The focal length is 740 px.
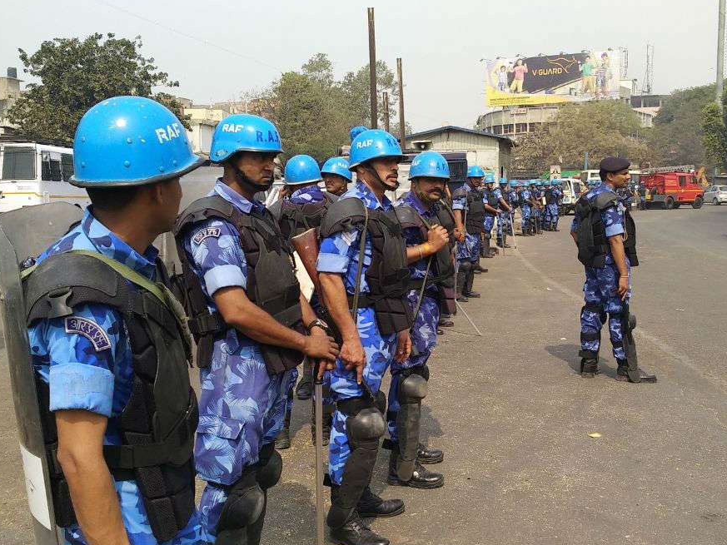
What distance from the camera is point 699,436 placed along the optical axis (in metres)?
4.96

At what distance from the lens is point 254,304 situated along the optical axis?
2.82 m

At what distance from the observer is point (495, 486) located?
14.0ft

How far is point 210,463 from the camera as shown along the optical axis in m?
2.77

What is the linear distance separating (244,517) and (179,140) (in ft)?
4.90

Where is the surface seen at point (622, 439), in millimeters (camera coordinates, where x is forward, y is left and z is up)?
(4957, -1740, -1124)

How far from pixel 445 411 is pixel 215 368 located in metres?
3.15

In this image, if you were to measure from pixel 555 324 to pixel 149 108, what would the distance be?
791 centimetres

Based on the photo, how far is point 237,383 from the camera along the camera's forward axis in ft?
9.29

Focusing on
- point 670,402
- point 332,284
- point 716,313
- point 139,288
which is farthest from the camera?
point 716,313

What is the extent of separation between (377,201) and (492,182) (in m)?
17.1

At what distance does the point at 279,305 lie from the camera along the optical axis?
292 centimetres

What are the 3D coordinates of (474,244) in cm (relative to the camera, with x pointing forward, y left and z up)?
(1199, -179, 46)

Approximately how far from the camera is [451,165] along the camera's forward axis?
2033 centimetres

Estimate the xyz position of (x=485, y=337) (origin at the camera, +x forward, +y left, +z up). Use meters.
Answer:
(8.52, -1.41, -0.75)

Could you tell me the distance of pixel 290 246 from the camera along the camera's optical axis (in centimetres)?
321

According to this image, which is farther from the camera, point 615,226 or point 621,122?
point 621,122

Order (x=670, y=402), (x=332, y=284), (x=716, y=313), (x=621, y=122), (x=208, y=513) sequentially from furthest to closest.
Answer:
(x=621, y=122), (x=716, y=313), (x=670, y=402), (x=332, y=284), (x=208, y=513)

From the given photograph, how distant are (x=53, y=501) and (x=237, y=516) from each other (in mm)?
1135

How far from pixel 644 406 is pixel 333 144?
160 ft

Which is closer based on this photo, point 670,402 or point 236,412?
point 236,412

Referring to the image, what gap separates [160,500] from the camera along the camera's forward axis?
1813 millimetres
